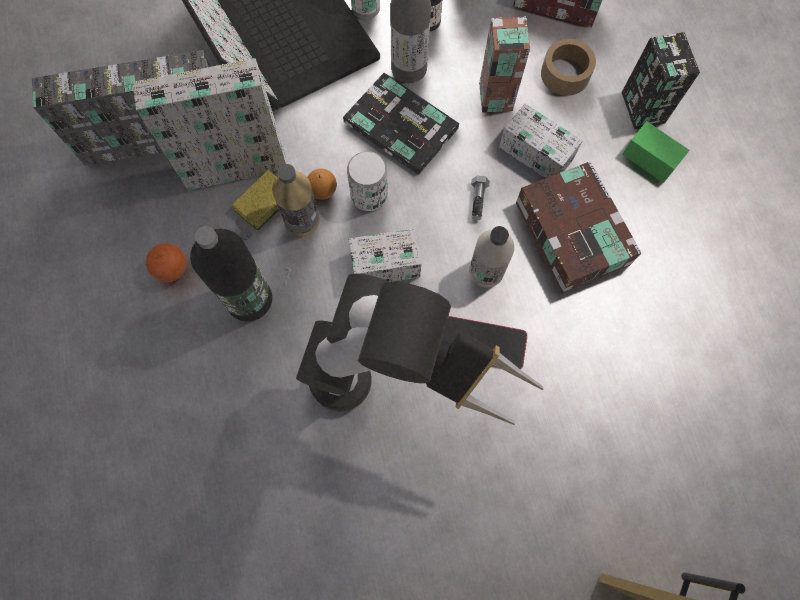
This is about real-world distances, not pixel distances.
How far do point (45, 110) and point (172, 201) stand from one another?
0.881ft

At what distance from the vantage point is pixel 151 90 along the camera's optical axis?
1111 mm

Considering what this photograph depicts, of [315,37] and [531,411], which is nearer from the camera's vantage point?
[531,411]

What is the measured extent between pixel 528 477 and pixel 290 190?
0.65 metres

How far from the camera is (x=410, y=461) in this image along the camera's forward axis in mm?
1222

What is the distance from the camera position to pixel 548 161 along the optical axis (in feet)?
4.36

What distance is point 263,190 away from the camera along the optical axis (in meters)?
1.34

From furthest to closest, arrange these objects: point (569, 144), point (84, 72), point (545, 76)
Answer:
point (545, 76) → point (569, 144) → point (84, 72)

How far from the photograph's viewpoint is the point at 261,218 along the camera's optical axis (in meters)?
1.33

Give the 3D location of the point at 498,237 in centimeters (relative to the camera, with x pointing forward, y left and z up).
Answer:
(115.2, -16.3, 10.3)

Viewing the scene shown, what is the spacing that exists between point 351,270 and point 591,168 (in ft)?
1.62

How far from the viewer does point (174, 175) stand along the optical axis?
138.5cm

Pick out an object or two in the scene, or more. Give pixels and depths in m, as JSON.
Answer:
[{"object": "bolt", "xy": [479, 195], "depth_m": 1.346}]

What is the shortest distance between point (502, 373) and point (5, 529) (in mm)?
900

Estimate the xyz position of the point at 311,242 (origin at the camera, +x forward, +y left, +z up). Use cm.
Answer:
(134.3, 17.1, 11.1)

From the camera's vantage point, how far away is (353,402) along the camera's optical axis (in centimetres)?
121.7

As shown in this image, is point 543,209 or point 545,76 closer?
point 543,209

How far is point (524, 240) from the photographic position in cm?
134.5
